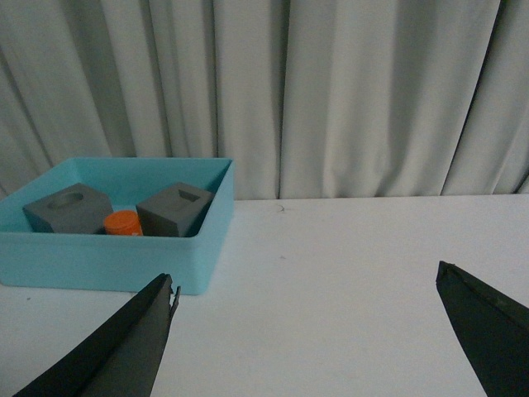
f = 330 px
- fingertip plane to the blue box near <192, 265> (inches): 9.2
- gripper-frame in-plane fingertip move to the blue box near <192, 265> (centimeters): left by 9.8, down by 19.8
